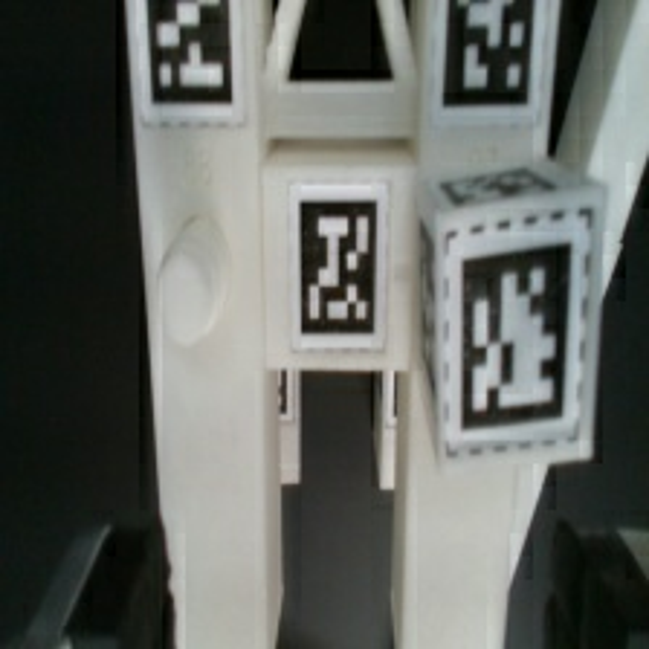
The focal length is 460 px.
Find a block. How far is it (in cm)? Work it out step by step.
Pixel: (189, 62)
Opposite edges: (140, 62), (241, 62)
Apparent size = 241 − 140 = 101 px
True size ≈ 2.6 cm
Distance from the camera = focal length × true size / apparent size = 460 × 2.6 / 101 = 11.8 cm
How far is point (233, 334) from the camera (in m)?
0.126
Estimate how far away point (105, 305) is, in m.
0.230
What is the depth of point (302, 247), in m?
0.125
